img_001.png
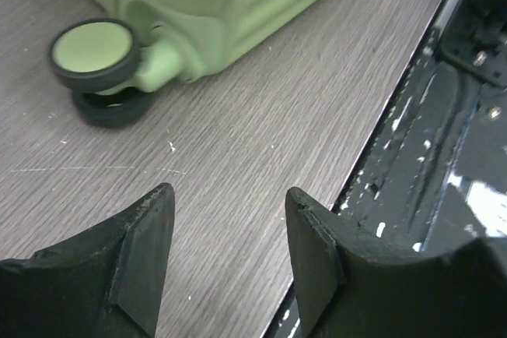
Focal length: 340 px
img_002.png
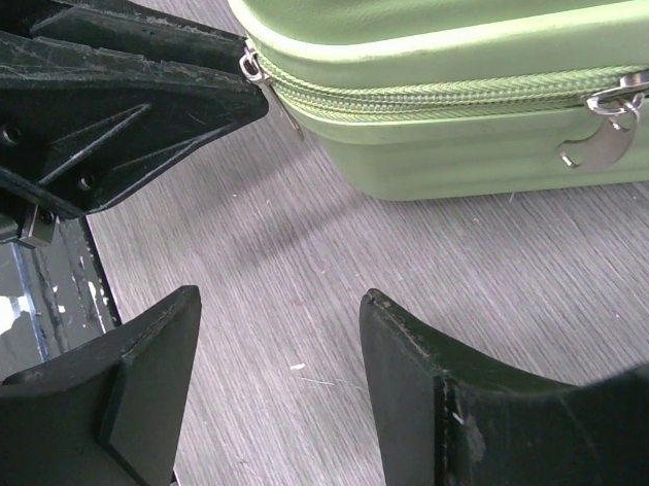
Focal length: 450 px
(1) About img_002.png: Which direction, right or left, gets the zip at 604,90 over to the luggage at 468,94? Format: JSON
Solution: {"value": "left"}
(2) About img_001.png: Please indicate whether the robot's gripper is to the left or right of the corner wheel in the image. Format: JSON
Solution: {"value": "right"}
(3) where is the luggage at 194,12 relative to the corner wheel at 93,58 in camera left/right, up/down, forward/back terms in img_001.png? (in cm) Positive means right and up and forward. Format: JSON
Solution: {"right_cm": 6.0, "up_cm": 2.1, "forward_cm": -1.2}
